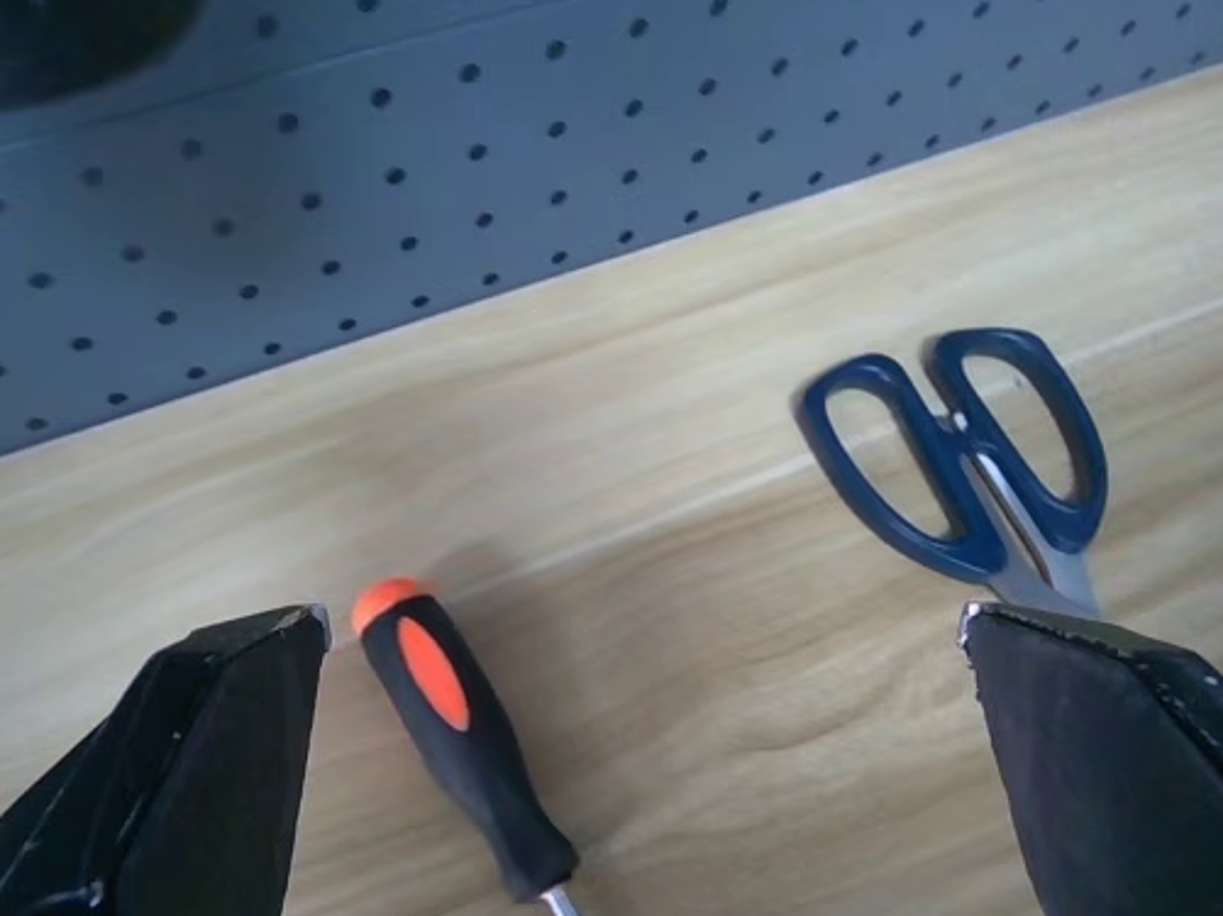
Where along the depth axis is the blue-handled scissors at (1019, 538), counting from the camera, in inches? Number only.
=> 10
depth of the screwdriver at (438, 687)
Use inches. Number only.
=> 9
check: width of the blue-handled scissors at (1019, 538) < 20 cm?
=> Yes
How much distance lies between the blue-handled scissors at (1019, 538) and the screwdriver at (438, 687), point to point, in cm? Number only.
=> 16
